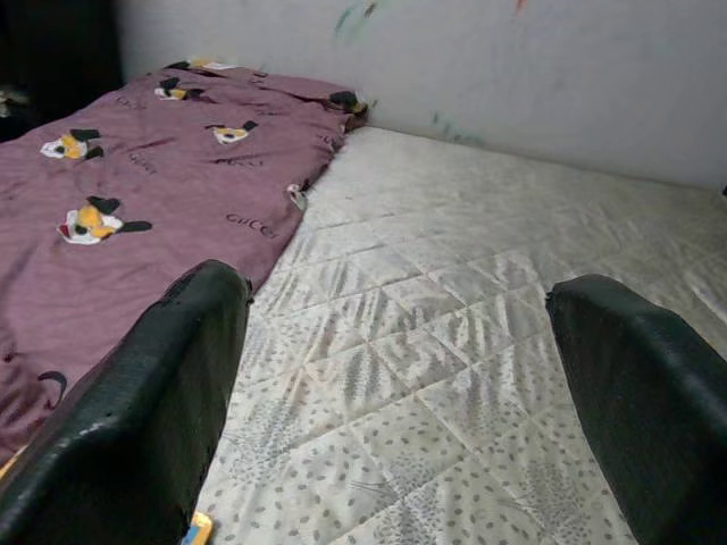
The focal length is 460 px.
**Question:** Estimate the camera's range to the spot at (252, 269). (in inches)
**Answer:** I'd estimate 27.4 inches.

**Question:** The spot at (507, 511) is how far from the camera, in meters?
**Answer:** I'd estimate 0.453 meters.

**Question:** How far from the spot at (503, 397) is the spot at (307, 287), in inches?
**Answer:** Around 12.5 inches, point to point.

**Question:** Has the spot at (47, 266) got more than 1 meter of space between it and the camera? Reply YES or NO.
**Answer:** NO

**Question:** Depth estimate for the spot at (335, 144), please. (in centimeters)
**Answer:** The depth is 116.1 centimeters.

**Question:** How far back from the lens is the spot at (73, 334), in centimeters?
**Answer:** Looks like 53.7 centimeters.

